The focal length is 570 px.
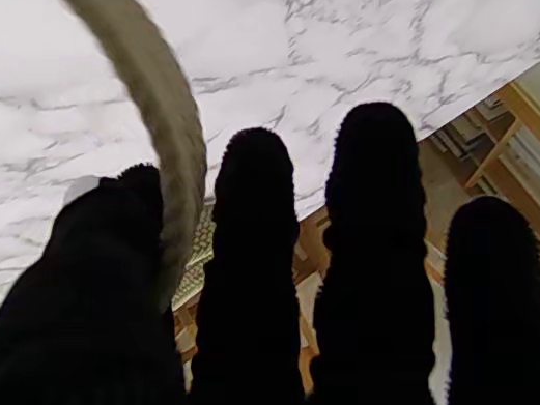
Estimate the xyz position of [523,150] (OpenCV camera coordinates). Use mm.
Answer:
(303, -63, 690)

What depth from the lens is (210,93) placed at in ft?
0.848

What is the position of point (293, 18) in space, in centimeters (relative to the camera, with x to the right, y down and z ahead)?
(1.0, -7.9, 24.0)

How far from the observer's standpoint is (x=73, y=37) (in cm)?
18.8

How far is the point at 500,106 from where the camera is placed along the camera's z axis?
2.344ft

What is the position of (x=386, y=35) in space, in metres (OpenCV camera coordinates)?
(0.059, -0.086, 0.292)

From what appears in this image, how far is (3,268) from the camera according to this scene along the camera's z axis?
0.307m

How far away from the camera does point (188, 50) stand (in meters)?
0.224

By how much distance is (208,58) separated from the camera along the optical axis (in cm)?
23.5

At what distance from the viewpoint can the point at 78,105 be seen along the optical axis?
219 mm

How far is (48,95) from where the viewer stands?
0.206 meters

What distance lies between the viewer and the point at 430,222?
68.4cm
